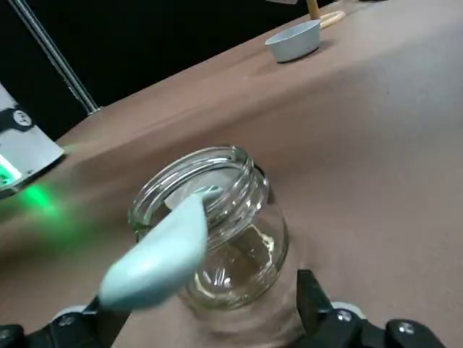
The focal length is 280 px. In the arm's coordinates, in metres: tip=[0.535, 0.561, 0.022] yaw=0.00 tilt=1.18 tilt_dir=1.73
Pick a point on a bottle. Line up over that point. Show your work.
Bottle: at (210, 228)
Spot straight below the gripper: (221, 280)
Gap right in the image ≈ 0.012 m (as if seen from straight overhead; perspective puts the point's pixel left of the landing spot)
Gap up in the image ≈ -0.005 m (as if seen from straight overhead; perspective puts the point's pixel above the landing spot)
Image right, in the arm's axes = (cos(yaw), sin(yaw)) = (cos(0.00), sin(0.00)) = (1.000, 0.000)
Image up, in the arm's axes = (-sin(yaw), cos(yaw)) = (0.000, 1.000)
Move = gap right × image right + gap up × image up = 0.012 × (1.000, 0.000) + (-0.005) × (0.000, 1.000) = (0.012, -0.005) m
Target = tip + move = (0.535, 0.561) + (0.012, -0.005) = (0.547, 0.556) m
Distance to move = √(0.012² + (-0.005)²) = 0.013 m
Lined up to begin with (within 0.02 m)? 0.013 < 0.02, so yes
